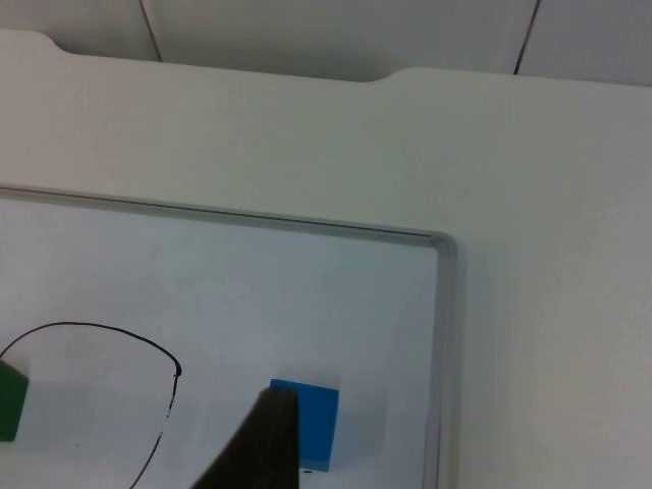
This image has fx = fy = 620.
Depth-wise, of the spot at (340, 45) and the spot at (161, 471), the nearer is the spot at (161, 471).
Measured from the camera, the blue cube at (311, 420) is 43 cm away.
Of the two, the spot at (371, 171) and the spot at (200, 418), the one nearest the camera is the spot at (200, 418).
